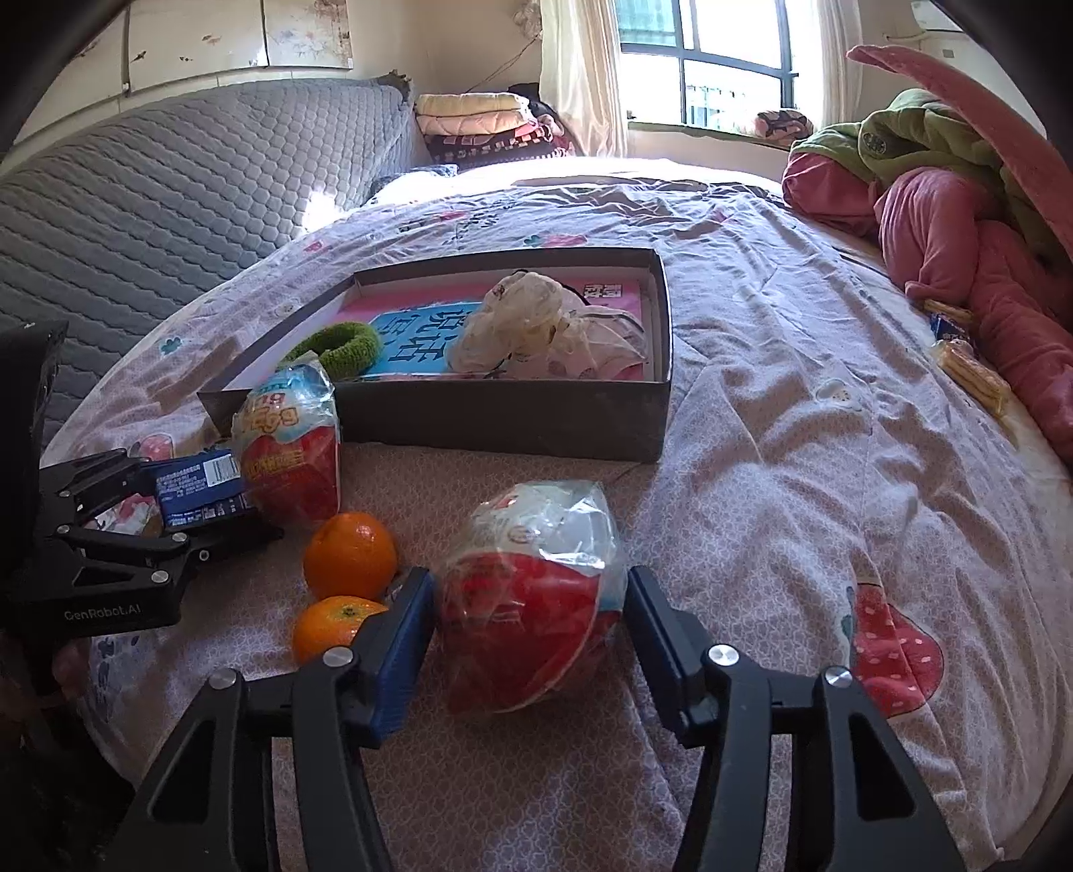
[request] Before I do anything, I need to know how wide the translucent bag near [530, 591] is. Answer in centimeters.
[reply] Probably around 4.7 cm.
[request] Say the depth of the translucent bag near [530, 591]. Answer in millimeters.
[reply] It's roughly 87 mm from the lens.
